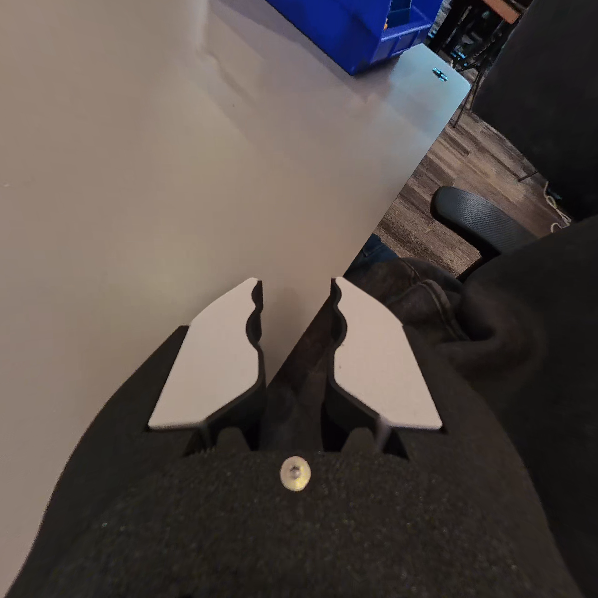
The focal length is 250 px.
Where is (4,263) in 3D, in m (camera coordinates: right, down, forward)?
(-0.161, -0.019, 0.137)

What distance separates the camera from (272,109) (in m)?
0.268

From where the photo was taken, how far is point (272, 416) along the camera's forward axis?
0.156 metres

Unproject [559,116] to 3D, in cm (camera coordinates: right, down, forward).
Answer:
(20.5, -14.4, 19.7)

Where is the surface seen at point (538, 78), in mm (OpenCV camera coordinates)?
(190, -174, 199)

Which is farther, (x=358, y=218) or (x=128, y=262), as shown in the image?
(x=358, y=218)

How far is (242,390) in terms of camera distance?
69 millimetres

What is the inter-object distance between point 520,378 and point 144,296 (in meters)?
0.285

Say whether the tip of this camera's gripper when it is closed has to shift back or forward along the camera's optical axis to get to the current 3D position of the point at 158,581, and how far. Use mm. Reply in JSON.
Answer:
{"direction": "back", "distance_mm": 106}

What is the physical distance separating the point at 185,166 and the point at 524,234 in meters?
0.460

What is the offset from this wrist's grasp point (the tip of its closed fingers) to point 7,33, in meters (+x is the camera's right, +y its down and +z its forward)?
(-0.224, -0.195, 0.051)

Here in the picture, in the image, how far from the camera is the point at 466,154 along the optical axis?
201.2 centimetres

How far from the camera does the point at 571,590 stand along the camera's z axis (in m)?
0.039

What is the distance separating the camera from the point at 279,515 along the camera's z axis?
4.4 centimetres

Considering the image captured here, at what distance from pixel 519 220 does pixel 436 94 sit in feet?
6.710

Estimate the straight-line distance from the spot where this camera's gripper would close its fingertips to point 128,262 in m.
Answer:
0.110

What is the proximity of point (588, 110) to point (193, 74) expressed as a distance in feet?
1.088

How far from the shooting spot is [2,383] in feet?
0.390

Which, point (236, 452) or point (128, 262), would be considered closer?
point (236, 452)

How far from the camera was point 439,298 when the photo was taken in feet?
0.956

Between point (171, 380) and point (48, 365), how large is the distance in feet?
0.347

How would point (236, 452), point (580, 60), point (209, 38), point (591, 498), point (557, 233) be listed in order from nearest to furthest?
point (236, 452), point (591, 498), point (580, 60), point (557, 233), point (209, 38)

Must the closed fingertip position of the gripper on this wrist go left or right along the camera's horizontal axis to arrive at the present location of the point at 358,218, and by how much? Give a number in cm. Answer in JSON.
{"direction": "right", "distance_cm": 6.0}

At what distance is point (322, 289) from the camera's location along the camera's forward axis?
0.657ft

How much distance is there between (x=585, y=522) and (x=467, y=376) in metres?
0.109

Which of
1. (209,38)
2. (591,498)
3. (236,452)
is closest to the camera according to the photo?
(236,452)

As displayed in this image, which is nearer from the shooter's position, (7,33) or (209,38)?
(7,33)
